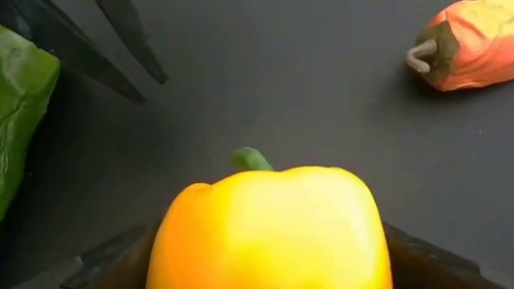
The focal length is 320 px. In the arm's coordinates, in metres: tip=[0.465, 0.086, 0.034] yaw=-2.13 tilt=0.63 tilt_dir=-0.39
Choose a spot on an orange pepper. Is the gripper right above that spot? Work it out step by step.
Orange pepper: at (485, 42)
Where the gripper would land: (273, 231)
Gap right in the picture: about 0.087 m
Gap up in the picture: about 0.076 m
Picture right, in the arm's axes = (cos(yaw), sin(yaw)) = (cos(-2.13), sin(-2.13)) = (-0.531, -0.848)
Picture up, in the arm's axes = (-sin(yaw), cos(yaw)) = (0.848, -0.531)
Move = gap right * picture right + gap up * picture up = 0.087 * (-0.531, -0.848) + 0.076 * (0.848, -0.531) = (0.018, -0.114) m
New position = tip + move = (0.465, 0.086) + (0.018, -0.114) = (0.483, -0.028) m
Length of the move = sqrt(0.018^2 + (-0.114)^2) = 0.115 m
Lined up (within 0.02 m)? 0.115 >= 0.02, so no
